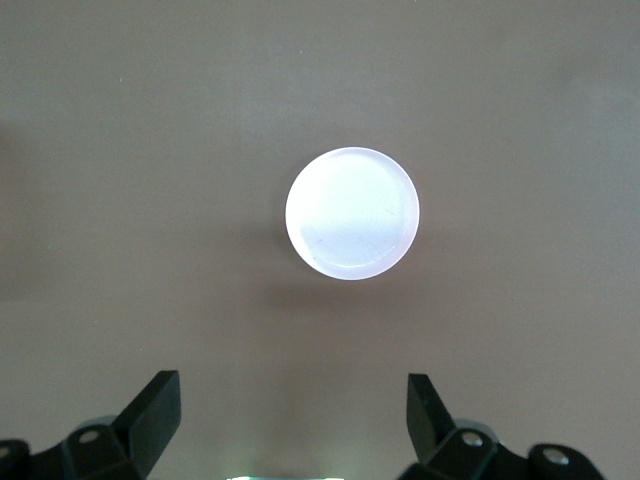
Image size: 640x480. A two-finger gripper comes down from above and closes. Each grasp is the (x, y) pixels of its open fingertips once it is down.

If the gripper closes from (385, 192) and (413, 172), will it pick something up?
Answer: Yes

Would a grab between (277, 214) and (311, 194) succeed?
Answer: No

